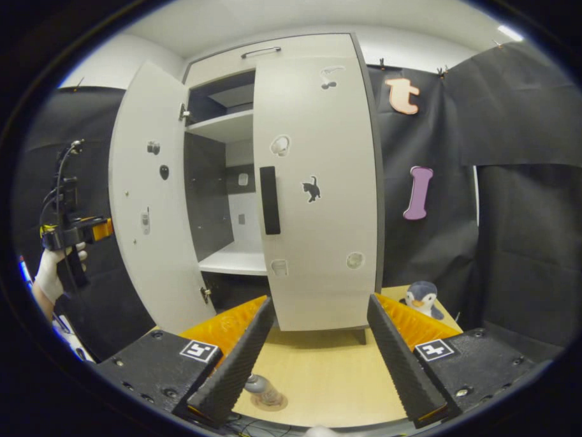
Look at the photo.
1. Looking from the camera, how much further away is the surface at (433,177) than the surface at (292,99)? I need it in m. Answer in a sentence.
The depth of the surface at (433,177) exceeds that of the surface at (292,99) by 0.480 metres.
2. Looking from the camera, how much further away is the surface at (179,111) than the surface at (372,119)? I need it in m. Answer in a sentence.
The depth of the surface at (179,111) exceeds that of the surface at (372,119) by 0.064 metres.
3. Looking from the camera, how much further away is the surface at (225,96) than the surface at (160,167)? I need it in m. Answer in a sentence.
The depth of the surface at (225,96) exceeds that of the surface at (160,167) by 0.187 metres.
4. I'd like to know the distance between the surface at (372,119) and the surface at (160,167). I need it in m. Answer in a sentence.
The straight-line distance between the surface at (372,119) and the surface at (160,167) is 0.499 metres.
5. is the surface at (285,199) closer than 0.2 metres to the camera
no
